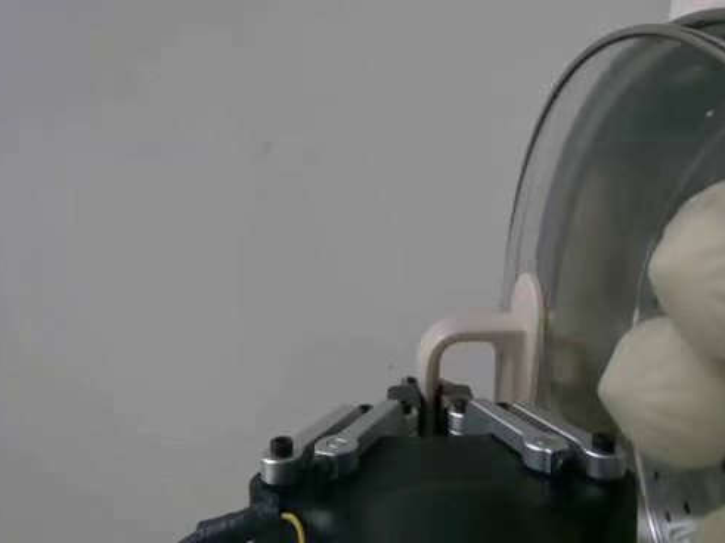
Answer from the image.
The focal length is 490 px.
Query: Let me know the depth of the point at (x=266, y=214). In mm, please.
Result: Around 516 mm.
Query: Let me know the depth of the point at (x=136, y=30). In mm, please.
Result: Around 524 mm.
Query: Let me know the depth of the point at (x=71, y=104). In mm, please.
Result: Around 536 mm.
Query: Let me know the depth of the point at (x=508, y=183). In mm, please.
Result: Around 486 mm.
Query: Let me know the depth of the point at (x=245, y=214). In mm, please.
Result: Around 519 mm.
